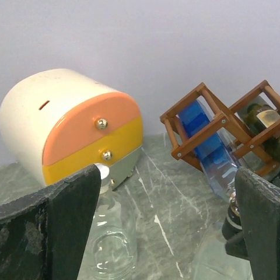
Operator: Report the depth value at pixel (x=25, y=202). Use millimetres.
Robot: About 97mm
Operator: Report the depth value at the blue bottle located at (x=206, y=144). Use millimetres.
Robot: About 484mm
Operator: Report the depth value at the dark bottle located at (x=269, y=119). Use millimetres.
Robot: About 515mm
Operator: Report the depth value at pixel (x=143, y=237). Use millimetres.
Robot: About 512mm
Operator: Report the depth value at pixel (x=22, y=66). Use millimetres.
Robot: About 578mm
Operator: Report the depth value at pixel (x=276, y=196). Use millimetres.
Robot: About 90mm
